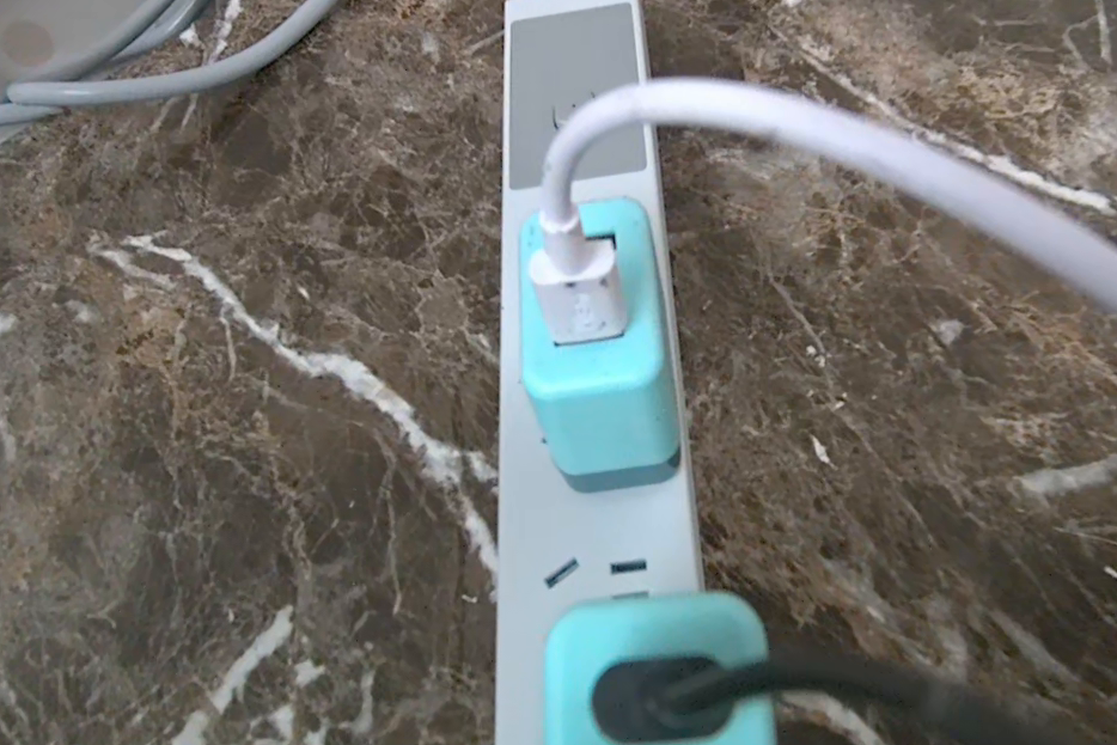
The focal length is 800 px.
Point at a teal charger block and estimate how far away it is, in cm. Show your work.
Position in the image: (604, 397)
Edges: (522, 353), (669, 338)
Apparent size = √((669 - 522)² + (353 - 338)²) = 148 px
Physical size ≈ 2.6 cm
Depth = focal length · physical size / apparent size = 800 · 2.6 / 148 = 14.1 cm
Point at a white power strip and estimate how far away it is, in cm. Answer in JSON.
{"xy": [580, 547], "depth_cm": 17.2}
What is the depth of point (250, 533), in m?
0.214
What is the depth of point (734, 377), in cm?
22.3
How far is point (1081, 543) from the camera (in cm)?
19.4
